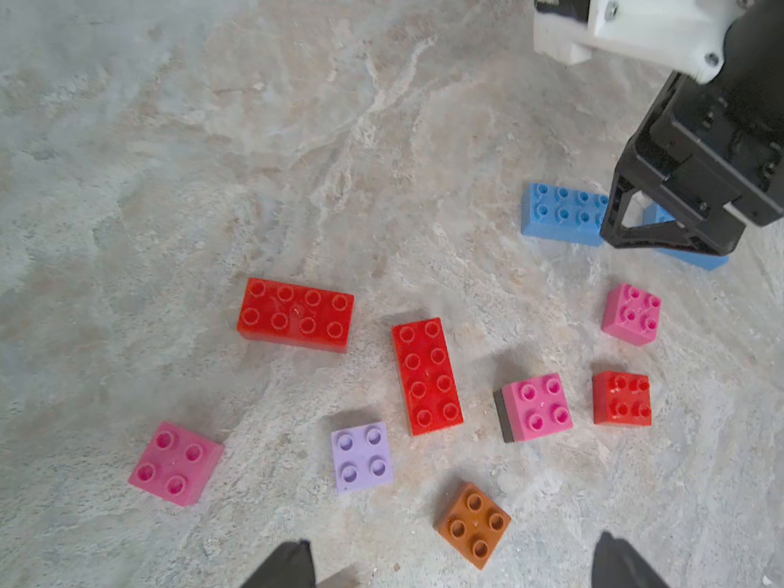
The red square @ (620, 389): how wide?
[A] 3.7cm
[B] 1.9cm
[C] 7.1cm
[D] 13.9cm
A

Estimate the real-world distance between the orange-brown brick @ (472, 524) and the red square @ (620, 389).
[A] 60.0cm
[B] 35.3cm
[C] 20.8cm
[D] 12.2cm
D

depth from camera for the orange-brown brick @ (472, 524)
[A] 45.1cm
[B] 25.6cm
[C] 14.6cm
B

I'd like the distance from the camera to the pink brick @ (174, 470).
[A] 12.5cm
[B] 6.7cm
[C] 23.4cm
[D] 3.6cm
C

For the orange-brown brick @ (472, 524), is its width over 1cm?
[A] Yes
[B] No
A

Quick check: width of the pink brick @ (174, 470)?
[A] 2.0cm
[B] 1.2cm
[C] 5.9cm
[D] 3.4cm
D

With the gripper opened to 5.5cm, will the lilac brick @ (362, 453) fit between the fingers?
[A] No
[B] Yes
B

